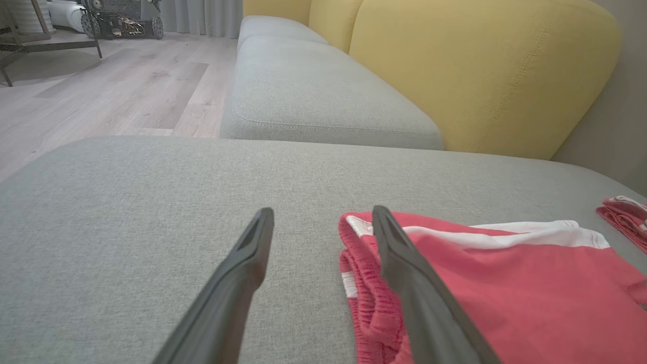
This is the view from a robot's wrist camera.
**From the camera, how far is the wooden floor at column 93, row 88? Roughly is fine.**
roughly 1354 millimetres

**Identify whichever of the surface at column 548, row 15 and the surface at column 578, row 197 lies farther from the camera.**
the surface at column 548, row 15

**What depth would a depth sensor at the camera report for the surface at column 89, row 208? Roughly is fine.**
roughly 227 millimetres

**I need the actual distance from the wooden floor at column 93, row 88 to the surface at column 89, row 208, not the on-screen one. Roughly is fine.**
roughly 1638 millimetres

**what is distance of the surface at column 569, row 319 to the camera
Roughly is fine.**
roughly 191 millimetres

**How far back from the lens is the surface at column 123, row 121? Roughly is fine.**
roughly 1116 millimetres

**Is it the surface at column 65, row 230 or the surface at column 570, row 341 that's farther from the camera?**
the surface at column 65, row 230

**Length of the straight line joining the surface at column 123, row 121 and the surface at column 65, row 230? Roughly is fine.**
roughly 1183 millimetres

